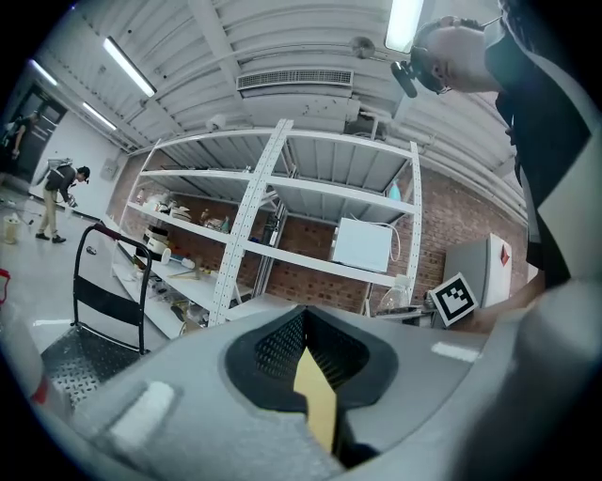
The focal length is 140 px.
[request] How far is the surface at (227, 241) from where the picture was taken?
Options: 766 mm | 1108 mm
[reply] 766 mm
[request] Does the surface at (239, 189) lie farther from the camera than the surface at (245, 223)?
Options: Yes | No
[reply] Yes
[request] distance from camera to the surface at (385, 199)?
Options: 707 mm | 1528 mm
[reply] 707 mm
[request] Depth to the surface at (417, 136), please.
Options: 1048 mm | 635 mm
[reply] 1048 mm
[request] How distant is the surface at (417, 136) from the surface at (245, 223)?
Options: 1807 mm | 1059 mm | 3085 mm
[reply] 1807 mm
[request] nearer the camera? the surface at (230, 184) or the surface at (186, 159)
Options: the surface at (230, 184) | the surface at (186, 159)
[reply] the surface at (230, 184)
